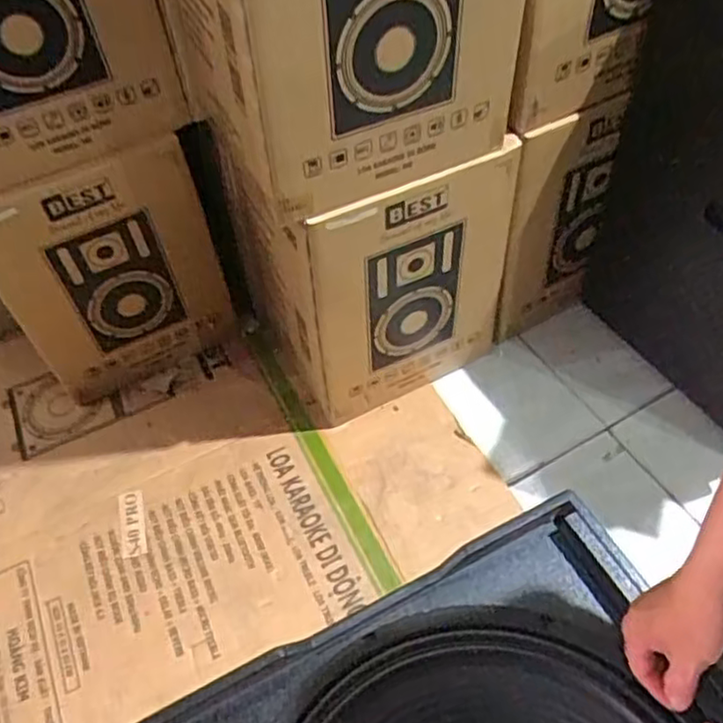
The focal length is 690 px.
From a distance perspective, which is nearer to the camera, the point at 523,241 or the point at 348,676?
the point at 348,676

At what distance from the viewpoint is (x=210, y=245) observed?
1.45m

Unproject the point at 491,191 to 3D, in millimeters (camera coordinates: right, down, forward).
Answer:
(217, -285, 1155)

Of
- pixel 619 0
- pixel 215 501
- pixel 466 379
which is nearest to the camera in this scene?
pixel 619 0

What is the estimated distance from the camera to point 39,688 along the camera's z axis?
115.1 cm

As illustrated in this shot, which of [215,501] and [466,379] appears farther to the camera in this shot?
[466,379]

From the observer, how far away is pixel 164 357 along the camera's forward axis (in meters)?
1.53

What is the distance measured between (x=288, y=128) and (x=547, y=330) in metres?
0.85

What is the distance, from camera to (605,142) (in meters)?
1.24

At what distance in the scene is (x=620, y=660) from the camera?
64.9 cm

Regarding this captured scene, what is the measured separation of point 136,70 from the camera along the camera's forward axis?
1046 mm

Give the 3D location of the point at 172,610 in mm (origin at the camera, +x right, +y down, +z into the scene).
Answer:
(-332, 439, 1217)

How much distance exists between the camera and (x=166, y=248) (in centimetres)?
135.2

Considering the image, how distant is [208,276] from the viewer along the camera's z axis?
149.8 centimetres

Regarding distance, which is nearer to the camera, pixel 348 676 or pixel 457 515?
pixel 348 676

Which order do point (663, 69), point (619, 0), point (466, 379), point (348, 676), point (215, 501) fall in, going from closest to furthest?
point (348, 676) < point (619, 0) < point (663, 69) < point (215, 501) < point (466, 379)

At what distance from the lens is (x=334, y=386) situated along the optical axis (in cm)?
134.0

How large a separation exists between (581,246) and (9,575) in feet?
4.22

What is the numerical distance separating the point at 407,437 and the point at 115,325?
639mm

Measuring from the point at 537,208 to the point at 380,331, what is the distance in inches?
14.31

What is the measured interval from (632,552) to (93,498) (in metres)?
1.02

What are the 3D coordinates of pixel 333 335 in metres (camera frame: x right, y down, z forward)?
(-0.050, -0.047, 1.242)

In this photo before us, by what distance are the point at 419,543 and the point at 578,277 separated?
0.67 metres
